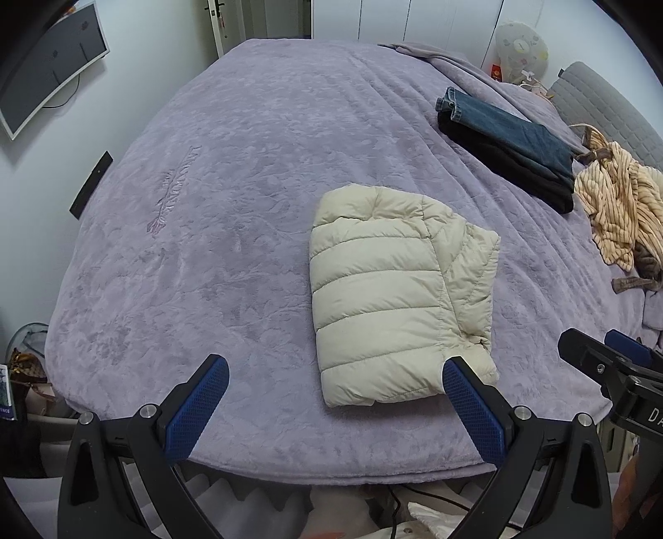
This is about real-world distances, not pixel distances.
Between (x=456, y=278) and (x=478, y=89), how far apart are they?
0.991 m

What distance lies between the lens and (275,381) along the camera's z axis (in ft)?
0.993

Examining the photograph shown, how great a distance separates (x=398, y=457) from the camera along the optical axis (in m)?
0.257

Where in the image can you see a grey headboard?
[605, 108]

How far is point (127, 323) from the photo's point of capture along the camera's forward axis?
0.318 m

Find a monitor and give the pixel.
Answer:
(50, 62)

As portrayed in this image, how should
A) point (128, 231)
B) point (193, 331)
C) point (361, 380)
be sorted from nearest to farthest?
point (361, 380) → point (193, 331) → point (128, 231)

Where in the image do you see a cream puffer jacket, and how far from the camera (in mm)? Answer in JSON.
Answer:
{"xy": [398, 294], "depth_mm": 260}

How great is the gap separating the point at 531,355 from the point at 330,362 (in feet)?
1.136

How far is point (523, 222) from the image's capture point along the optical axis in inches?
17.21

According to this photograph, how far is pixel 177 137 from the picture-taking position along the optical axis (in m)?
0.499

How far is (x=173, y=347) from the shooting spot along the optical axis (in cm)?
31.1

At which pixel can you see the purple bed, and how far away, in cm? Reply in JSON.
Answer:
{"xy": [249, 166], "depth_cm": 45.2}

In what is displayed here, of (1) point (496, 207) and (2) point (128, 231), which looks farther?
(1) point (496, 207)

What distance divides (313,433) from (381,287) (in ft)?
0.630

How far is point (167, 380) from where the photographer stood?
0.291m

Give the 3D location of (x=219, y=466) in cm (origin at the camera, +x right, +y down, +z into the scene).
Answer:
(-15.0, 24.1, 24.9)

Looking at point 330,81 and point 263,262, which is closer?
point 263,262

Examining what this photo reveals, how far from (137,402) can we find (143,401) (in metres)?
0.015

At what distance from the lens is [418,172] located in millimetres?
467

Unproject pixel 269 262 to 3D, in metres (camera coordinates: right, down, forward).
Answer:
(-0.094, -0.032, 0.371)
